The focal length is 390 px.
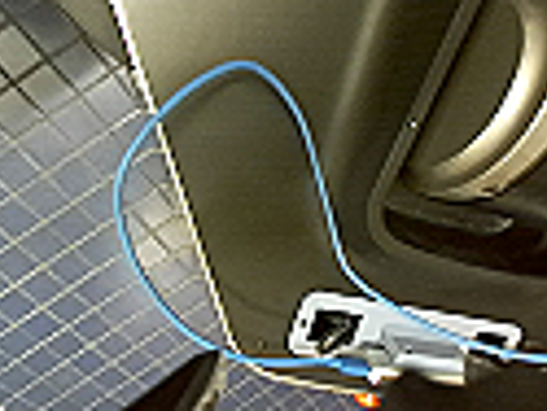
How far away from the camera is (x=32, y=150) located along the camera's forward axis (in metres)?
0.539

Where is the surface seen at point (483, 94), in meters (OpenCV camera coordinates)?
(0.109, -0.058, 0.205)

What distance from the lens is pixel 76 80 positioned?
0.520 m

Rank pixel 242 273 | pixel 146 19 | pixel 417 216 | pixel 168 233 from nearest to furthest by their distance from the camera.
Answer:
pixel 146 19 < pixel 242 273 < pixel 417 216 < pixel 168 233

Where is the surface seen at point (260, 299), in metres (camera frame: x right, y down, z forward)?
(-0.010, 0.067, 0.279)

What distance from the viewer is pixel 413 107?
0.749 feet

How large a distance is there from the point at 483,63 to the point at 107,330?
673 mm

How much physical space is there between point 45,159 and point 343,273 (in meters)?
0.464

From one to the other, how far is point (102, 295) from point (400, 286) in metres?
0.516

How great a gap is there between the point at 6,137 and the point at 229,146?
437 millimetres

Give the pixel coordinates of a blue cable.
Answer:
[137, 142]

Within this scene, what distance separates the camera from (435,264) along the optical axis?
277 mm

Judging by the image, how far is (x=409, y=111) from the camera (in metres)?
0.231

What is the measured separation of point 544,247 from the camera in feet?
1.102

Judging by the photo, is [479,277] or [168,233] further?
[168,233]

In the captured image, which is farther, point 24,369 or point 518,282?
point 24,369

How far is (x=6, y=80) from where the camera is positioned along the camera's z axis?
502 millimetres

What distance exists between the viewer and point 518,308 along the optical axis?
34.5 centimetres
